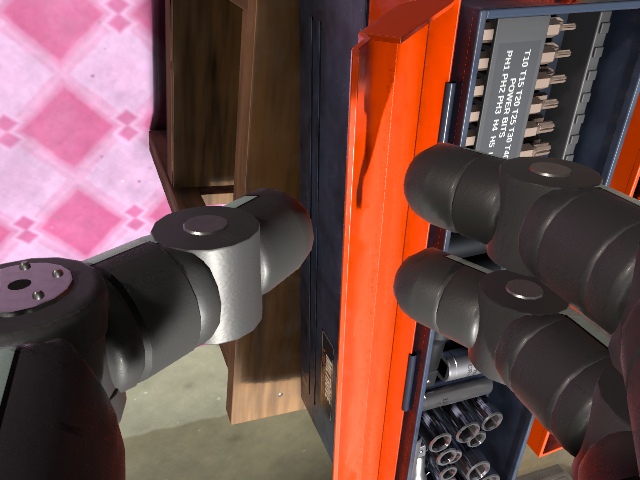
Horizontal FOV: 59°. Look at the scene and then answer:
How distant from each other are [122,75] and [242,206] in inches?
38.64

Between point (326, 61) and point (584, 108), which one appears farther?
point (326, 61)

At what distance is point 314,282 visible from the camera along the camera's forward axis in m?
0.451

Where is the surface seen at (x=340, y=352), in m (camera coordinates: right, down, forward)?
(0.007, 0.038, 0.190)

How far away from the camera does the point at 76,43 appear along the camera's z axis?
96.0 cm

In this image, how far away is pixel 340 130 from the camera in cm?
34.8

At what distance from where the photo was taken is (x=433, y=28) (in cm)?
22.1

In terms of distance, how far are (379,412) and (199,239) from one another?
9.50 inches

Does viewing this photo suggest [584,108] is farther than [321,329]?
No

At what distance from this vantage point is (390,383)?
32.6 centimetres

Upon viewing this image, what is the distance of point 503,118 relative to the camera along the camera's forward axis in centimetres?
26.3

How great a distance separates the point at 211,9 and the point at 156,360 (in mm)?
743

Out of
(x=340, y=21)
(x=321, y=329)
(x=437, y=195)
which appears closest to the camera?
(x=437, y=195)

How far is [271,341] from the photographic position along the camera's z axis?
518 millimetres

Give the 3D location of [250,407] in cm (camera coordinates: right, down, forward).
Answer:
(-6.8, 16.5, 55.2)

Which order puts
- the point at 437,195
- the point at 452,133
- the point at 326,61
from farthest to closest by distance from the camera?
1. the point at 326,61
2. the point at 452,133
3. the point at 437,195

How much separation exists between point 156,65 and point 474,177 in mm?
1006

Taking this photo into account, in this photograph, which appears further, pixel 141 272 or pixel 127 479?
pixel 127 479

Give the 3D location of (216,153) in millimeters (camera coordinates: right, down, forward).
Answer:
(-160, -134, 868)

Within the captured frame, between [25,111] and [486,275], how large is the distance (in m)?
1.037

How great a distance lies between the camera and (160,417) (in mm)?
1469

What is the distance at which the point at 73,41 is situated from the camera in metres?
0.957

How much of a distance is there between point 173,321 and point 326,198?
0.291m
